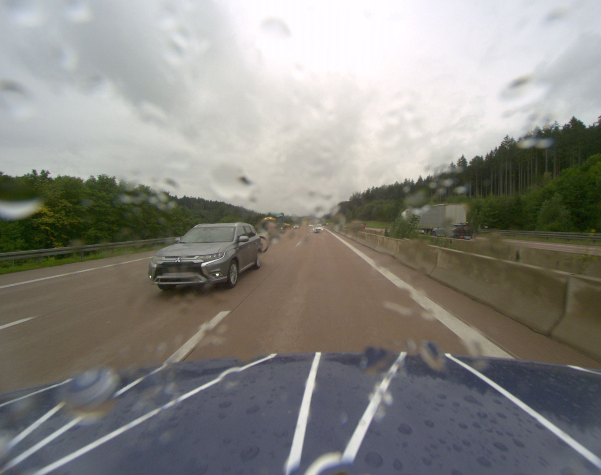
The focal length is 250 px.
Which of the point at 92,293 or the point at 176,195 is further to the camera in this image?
the point at 176,195

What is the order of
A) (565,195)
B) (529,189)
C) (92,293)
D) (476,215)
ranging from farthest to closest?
1. (529,189)
2. (565,195)
3. (476,215)
4. (92,293)

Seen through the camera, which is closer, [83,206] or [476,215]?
[476,215]

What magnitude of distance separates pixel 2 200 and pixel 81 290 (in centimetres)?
4269

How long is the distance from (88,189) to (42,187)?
5631 millimetres

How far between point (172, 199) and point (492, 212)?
77.2 m

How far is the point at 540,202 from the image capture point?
41826 mm

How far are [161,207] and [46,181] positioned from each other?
67.6 ft

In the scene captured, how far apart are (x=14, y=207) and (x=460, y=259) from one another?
50.3 metres

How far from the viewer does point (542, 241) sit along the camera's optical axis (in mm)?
21965

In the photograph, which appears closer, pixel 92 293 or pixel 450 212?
pixel 92 293

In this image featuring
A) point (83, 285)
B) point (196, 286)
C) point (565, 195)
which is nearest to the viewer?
point (196, 286)

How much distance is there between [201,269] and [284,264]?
5.20 m

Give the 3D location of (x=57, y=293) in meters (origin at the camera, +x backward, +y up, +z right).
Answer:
(-7.51, -1.50, -6.56)

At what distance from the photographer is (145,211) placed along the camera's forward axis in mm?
60331

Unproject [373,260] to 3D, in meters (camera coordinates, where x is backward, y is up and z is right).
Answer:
(-10.68, -0.97, 3.18)

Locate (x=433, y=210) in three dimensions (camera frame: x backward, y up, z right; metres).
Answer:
(-31.92, 3.56, 17.69)

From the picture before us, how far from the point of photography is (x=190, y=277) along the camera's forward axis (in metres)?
5.75

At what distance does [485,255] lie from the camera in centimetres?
766

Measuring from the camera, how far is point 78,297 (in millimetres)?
7001

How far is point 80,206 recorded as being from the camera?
44.0 m

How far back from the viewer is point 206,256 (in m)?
5.92

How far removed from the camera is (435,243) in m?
11.2
